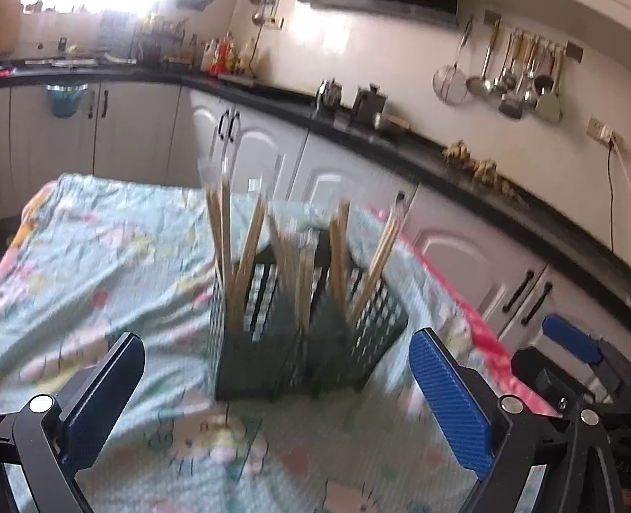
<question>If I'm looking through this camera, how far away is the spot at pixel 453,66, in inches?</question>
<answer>about 42.7 inches</answer>
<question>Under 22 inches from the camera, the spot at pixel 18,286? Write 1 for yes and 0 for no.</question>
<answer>1</answer>
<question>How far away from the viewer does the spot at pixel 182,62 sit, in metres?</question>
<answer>about 1.469 metres</answer>
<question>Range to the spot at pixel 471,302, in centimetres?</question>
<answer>about 77.0 centimetres</answer>
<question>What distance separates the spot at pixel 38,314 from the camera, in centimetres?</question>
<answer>about 26.1 centimetres</answer>
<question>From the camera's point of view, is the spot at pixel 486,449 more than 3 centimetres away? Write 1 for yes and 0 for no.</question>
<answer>1</answer>
